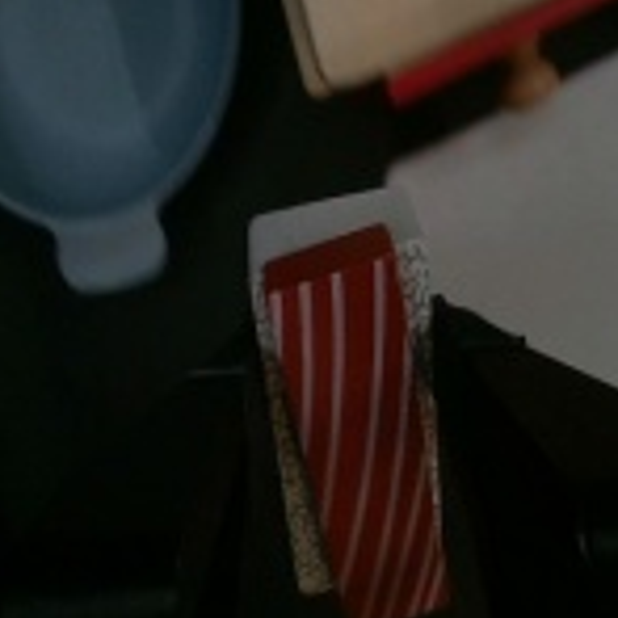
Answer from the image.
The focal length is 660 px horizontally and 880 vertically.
When point x=111, y=128 and the assembled salmon sushi @ x=346, y=443 are compared by camera distance, the farther is point x=111, y=128.
Between the assembled salmon sushi @ x=346, y=443 and point x=351, y=313, the distance is 22 millimeters.
The distance between the lens and point x=569, y=292 is 313 millimeters.
The scene depth at point x=384, y=145 is 297 millimeters.
Comparing how far point x=477, y=124 and point x=372, y=27 are from the camera, the farther is point x=477, y=124.
Point x=561, y=220 has a depth from the camera of 307 millimeters.
